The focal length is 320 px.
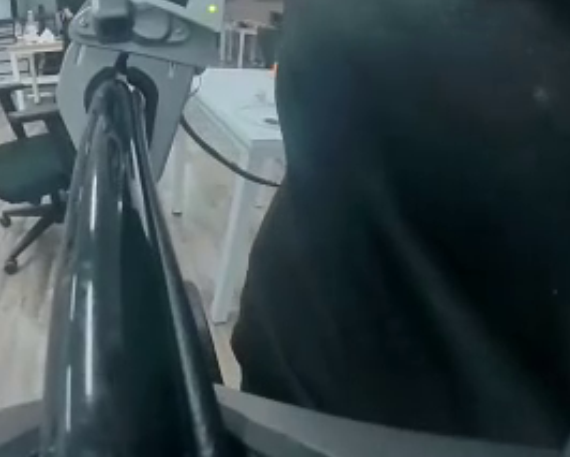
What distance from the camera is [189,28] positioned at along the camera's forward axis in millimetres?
199

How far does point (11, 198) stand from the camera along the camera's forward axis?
826mm

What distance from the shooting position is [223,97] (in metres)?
0.891

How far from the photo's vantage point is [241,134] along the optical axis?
731 millimetres

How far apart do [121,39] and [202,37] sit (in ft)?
0.187

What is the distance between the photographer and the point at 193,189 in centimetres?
186.6

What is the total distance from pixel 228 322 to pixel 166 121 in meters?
1.065

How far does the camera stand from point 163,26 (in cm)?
18.7

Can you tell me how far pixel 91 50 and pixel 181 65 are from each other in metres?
0.064

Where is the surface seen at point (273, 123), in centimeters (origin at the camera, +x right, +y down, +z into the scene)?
(-1.9, -24.4, 76.5)

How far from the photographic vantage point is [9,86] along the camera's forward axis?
3.088 feet

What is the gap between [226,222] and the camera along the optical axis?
169.1 centimetres

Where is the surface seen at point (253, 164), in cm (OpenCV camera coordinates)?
(-7.0, -15.5, 79.4)

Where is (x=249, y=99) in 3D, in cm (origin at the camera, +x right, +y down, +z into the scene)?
(-8.4, -36.9, 91.5)

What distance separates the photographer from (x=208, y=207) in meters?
1.765
